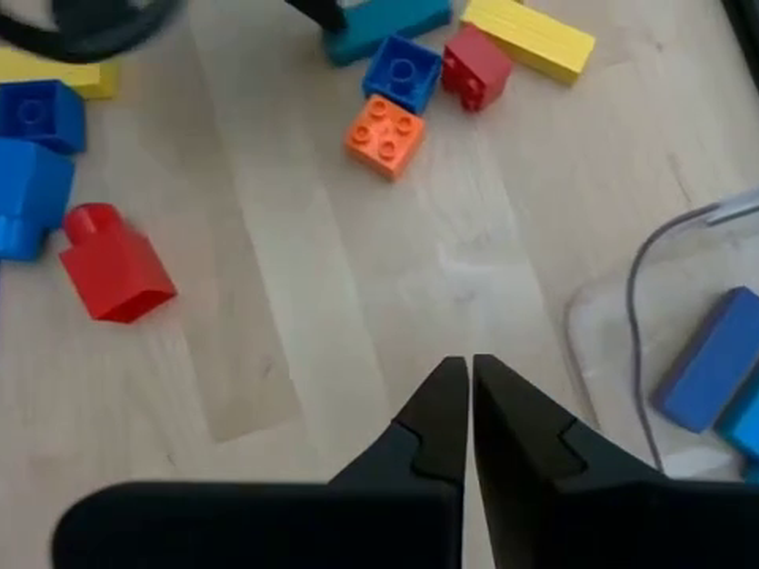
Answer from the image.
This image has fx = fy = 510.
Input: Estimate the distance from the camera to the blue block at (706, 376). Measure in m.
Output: Around 0.255 meters.
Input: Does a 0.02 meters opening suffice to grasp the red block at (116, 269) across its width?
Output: No.
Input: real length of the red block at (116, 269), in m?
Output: Around 0.061 meters.
